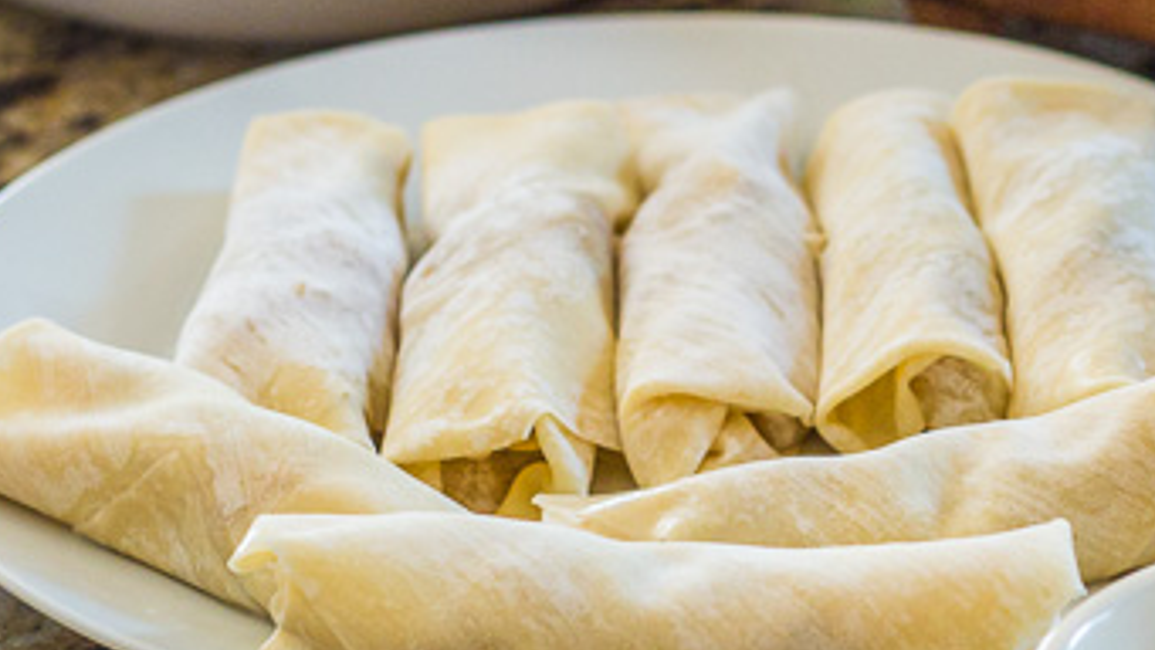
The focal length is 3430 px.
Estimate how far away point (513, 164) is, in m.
0.62
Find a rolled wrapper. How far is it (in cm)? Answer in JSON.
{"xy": [641, 611], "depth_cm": 48.5}
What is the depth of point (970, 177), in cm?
63.5
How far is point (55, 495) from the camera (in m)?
0.52
